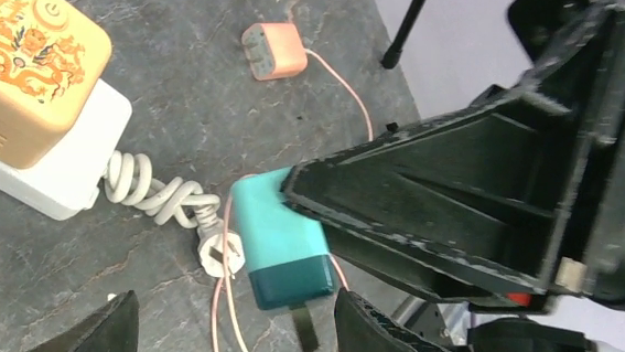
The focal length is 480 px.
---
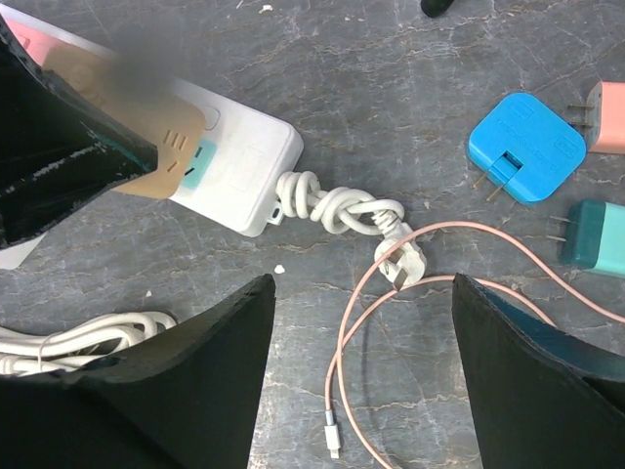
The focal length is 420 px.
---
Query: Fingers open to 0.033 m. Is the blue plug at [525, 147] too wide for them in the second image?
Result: yes
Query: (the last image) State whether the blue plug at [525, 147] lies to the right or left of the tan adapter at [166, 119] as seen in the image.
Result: right
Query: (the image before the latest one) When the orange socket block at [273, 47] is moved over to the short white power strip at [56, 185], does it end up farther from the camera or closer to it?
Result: closer
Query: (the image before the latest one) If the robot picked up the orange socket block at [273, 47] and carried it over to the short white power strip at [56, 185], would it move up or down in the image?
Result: down
